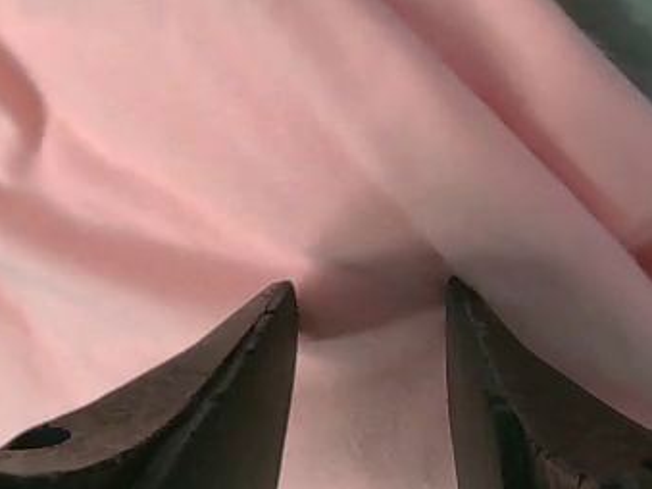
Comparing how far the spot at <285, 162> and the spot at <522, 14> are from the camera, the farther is the spot at <285, 162>.
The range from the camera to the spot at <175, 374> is 10.1 centimeters.
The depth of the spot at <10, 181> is 20.5 centimeters.
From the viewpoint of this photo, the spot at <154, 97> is 16.8 centimeters away.
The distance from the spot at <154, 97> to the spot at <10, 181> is 6.1 centimeters.
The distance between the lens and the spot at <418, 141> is 13.4 centimeters.
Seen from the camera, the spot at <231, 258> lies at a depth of 18.1 centimeters.
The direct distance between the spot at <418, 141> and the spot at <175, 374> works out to 6.0 centimeters.
